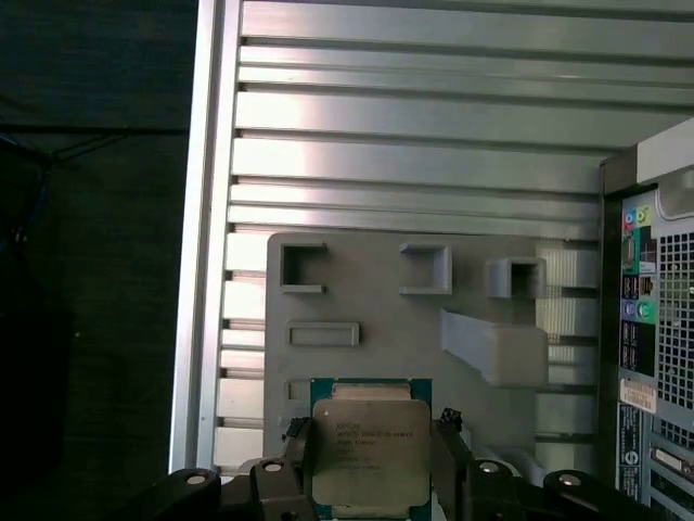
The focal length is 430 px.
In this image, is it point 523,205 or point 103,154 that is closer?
point 523,205

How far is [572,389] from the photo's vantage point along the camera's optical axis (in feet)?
1.143

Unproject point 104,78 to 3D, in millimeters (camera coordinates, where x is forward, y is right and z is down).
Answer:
(1201, -681, -530)

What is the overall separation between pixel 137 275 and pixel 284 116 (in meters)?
0.979

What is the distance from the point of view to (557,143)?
0.355 metres

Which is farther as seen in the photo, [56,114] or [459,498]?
[56,114]

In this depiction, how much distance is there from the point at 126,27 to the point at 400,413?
4.705ft

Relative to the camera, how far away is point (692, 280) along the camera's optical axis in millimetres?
266

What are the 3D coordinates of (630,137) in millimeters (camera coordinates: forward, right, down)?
(354, 237, -107)

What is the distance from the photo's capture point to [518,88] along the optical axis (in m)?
0.357

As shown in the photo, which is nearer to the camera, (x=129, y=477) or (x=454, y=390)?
(x=454, y=390)

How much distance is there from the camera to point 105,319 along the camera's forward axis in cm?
116.8

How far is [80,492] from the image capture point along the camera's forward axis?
115.3 centimetres

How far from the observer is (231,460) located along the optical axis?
1.135 ft

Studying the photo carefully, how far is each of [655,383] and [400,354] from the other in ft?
0.581

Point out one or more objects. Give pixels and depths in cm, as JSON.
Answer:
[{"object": "grey tray", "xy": [390, 327], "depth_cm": 34.4}, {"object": "cpu", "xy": [371, 457], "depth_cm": 15.4}]

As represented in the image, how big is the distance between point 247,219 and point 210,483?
27.3 centimetres

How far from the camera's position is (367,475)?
0.154 m
